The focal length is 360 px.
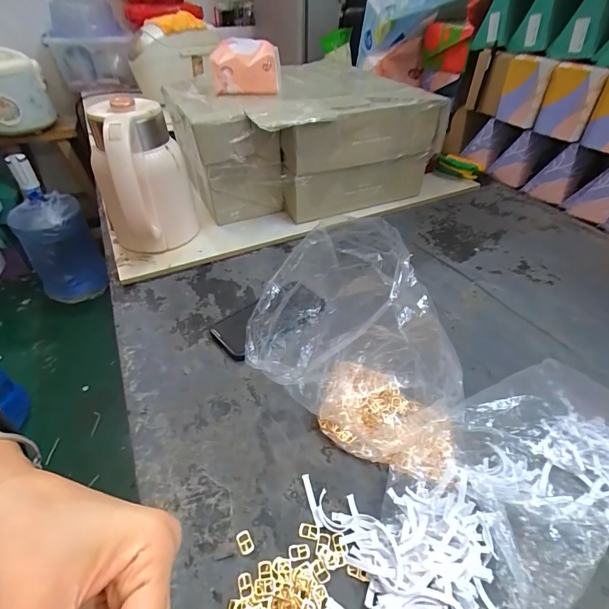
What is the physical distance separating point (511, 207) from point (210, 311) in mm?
673

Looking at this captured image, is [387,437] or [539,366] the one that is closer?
[387,437]

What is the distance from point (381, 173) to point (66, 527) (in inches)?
28.67

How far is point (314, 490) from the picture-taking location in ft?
1.19

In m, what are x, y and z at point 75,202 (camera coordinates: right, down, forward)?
(-1.028, -0.458, 1.626)

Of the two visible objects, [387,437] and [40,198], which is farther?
[40,198]

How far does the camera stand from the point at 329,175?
2.252 ft

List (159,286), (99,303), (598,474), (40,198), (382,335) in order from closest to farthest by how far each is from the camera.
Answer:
(382,335) < (598,474) < (159,286) < (40,198) < (99,303)

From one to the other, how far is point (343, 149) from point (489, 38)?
0.44m

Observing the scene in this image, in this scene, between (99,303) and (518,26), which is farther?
(99,303)

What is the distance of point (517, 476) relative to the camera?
14.43 inches

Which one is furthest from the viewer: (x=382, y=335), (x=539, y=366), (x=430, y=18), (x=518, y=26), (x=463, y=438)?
(x=430, y=18)

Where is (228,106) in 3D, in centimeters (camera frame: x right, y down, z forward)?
(-14.5, -37.4, 68.6)

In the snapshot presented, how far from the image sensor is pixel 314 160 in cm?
64.3

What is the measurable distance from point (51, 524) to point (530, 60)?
3.153ft

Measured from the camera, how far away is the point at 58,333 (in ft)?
5.45

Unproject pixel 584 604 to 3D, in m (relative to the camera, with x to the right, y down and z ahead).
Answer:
(0.230, 0.246, 0.297)

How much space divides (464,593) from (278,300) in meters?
0.28

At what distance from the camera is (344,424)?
401 mm

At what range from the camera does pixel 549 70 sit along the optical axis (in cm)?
68.1

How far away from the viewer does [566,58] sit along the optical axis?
2.217ft

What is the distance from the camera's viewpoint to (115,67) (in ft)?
5.69

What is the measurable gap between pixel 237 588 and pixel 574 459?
0.35 m
